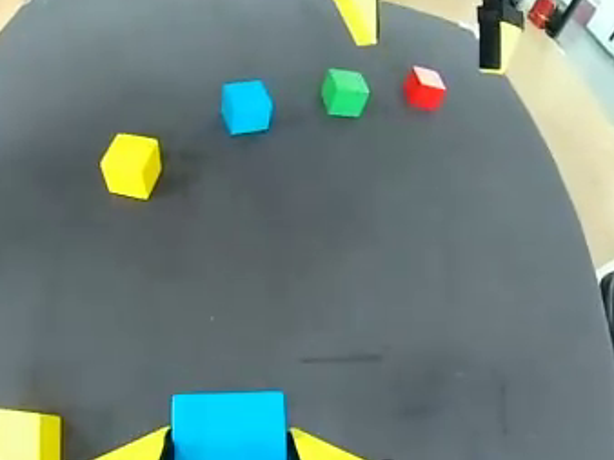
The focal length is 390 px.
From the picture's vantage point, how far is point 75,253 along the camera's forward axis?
0.703ft

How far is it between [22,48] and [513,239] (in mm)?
539

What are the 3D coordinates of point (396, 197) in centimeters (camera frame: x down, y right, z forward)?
(-2.7, 7.1, 29.7)

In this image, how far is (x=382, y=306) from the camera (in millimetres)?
247

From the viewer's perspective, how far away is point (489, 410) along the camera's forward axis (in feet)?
0.75

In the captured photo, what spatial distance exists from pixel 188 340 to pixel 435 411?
0.16m

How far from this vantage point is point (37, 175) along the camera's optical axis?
23.7 cm

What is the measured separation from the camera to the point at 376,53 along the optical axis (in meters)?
0.40

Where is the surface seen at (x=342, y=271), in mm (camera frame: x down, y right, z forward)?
(27, 23, 252)

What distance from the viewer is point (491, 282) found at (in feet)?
0.92

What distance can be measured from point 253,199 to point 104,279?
11.3cm

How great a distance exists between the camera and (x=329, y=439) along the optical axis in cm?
19.6

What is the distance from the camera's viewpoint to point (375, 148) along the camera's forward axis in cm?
31.9

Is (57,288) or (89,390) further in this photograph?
(57,288)

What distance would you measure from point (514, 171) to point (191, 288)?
338 millimetres

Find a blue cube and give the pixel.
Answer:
[227, 446]

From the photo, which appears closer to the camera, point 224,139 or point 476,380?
point 476,380

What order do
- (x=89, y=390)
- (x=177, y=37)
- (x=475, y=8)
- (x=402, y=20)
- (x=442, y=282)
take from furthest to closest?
(x=475, y=8) > (x=402, y=20) > (x=177, y=37) > (x=442, y=282) > (x=89, y=390)
